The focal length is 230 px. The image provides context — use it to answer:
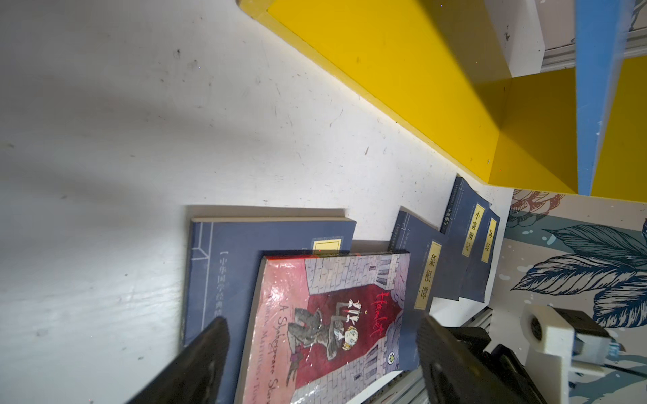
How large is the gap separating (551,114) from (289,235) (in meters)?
0.50

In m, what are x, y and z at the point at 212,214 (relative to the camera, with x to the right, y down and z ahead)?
(-0.068, 0.010, 0.139)

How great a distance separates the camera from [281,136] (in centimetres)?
16.1

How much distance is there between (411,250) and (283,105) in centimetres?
23.0

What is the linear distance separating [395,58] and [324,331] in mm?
236

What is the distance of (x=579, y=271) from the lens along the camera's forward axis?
0.59 meters

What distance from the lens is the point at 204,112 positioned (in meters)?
0.13

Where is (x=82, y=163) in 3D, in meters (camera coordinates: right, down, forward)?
(-0.106, -0.014, 0.101)

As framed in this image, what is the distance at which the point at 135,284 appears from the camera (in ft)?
0.39

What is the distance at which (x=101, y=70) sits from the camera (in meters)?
0.10

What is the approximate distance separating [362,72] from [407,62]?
69 mm

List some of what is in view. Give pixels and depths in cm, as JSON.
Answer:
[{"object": "grey-and-red illustrated book", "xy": [333, 315], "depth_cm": 20.1}]

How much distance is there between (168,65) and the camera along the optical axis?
0.12 meters

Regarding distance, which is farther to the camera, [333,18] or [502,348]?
[502,348]

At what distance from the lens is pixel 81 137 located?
0.326 feet

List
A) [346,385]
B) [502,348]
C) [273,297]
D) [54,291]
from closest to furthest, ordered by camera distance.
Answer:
[54,291], [273,297], [346,385], [502,348]

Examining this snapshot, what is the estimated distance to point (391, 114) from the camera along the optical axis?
9.00 inches

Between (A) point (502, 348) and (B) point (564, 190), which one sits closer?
(A) point (502, 348)
